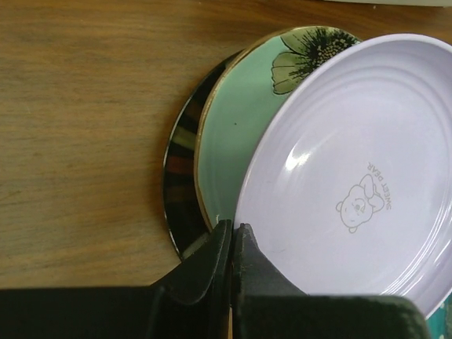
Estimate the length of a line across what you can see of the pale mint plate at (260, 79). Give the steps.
Real size ≈ 13.7 cm
Edge pixels: (196, 190), (313, 26)
Size in pixels = sqrt((313 - 196)^2 + (190 - 26)^2) = 201 px
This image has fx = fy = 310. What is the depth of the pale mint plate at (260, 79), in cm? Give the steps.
Distance from the camera = focal length * real size / size in pixels = 310 * 13.7 / 201 = 21.1 cm
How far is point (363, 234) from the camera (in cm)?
19.6
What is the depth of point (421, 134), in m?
0.19
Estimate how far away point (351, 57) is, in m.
0.14
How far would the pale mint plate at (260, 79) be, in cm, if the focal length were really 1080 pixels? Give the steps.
Distance from the camera = focal length * real size / size in pixels = 1080 * 13.7 / 201 = 73.6 cm
